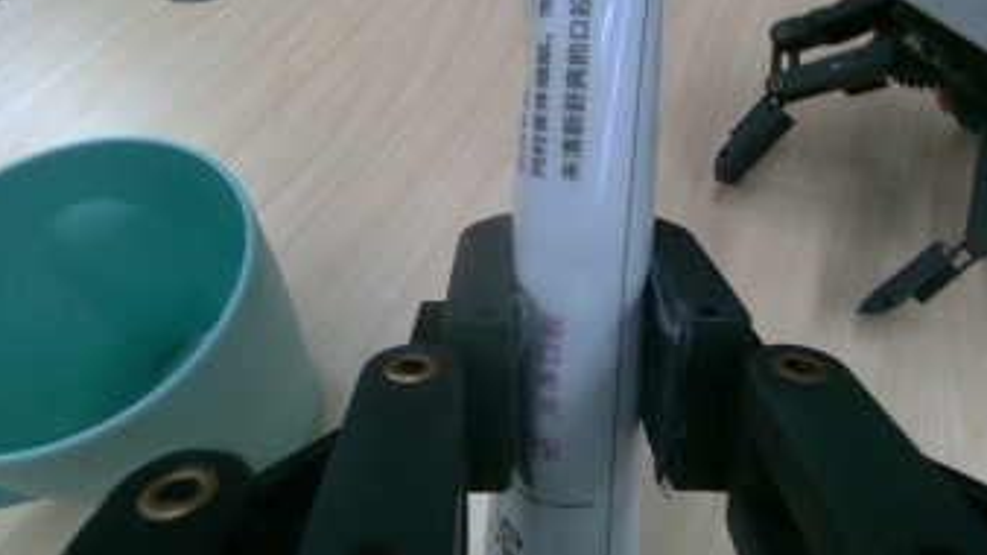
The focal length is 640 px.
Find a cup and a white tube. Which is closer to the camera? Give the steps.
Cup: at (100, 351), depth ≈ 20.6 cm
White tube: at (565, 530), depth ≈ 9.2 cm
Comparison: 9.2 < 20.6
Closer: white tube
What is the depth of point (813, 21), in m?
0.258
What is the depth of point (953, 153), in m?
0.316
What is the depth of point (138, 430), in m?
0.128
